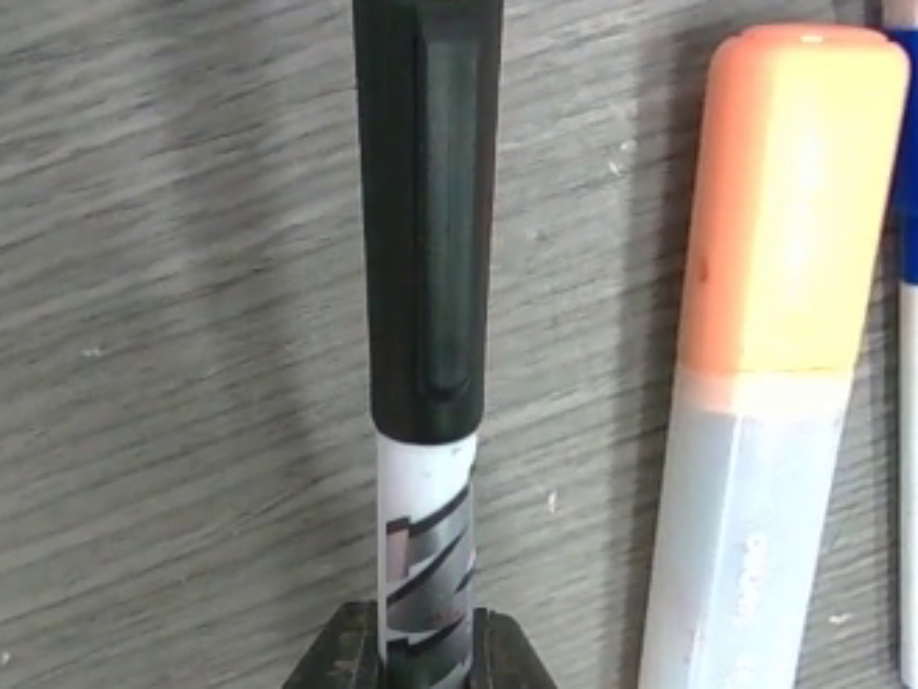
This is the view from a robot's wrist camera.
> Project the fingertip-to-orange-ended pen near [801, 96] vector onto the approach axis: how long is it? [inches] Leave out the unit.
1.3
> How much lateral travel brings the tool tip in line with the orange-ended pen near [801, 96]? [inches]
right by 1.8
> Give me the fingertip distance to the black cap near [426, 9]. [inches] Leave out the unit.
3.4
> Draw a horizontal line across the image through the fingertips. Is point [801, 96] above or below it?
above
